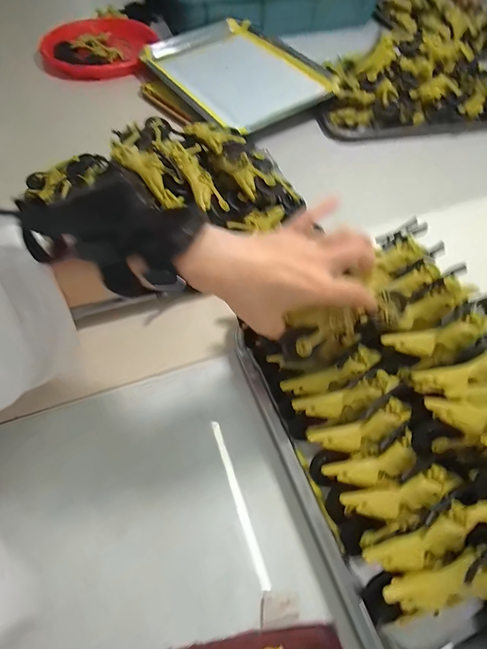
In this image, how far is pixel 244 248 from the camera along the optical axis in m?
0.24

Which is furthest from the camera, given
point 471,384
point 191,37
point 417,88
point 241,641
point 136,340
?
point 191,37

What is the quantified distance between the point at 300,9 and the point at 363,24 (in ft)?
0.59

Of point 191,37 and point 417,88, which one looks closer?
point 417,88

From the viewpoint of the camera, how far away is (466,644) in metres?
0.26

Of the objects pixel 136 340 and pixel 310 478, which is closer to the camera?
pixel 310 478

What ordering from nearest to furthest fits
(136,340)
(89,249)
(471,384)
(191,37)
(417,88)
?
(89,249), (471,384), (136,340), (417,88), (191,37)

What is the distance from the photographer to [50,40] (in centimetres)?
76.4

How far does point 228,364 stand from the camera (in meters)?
0.39

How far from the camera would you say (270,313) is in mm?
276

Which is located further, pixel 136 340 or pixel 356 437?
pixel 136 340

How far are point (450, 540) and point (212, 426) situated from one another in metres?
0.22

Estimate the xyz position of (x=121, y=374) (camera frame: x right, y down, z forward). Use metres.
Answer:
(-0.131, 0.054, 0.371)

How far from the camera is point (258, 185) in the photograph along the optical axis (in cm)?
43.8

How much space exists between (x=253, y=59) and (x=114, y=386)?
78.5cm

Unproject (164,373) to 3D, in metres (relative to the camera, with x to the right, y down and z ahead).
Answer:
(-0.087, 0.054, 0.380)

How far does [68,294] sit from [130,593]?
0.821 feet

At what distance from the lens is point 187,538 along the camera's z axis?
0.995 ft

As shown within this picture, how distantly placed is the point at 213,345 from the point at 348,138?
50.4 cm

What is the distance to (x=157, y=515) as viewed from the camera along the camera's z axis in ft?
1.02

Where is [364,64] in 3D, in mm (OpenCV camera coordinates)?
(218, -469, 625)

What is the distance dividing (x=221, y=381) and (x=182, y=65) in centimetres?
70.5

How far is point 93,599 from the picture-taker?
27.6cm
